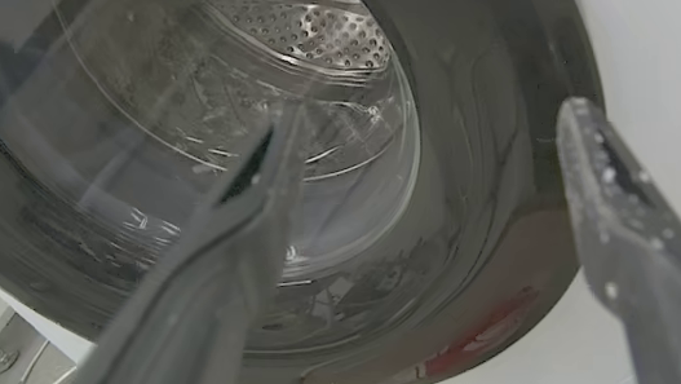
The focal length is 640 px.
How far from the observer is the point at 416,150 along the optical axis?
37.1cm

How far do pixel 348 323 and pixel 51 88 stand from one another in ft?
0.87

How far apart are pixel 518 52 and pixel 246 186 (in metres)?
0.21

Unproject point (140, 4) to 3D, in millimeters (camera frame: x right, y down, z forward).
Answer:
(-132, -124, 426)

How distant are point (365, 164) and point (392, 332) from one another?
11.4cm

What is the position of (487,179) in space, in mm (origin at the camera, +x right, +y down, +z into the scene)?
(78, -7, 338)

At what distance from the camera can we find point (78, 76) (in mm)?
471

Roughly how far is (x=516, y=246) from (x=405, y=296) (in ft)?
0.32

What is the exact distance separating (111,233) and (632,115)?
0.38 m

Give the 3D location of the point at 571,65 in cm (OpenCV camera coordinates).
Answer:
(10.0, -5.4, 26.5)

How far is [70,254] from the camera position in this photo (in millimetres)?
508

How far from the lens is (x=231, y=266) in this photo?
8.6 cm

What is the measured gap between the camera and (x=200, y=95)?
0.48 m

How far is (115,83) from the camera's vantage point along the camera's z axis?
18.89 inches

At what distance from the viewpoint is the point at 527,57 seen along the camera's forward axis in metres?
0.27

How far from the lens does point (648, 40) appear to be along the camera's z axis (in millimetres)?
304

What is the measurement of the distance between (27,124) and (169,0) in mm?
140

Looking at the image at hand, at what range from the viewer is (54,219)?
19.65 inches
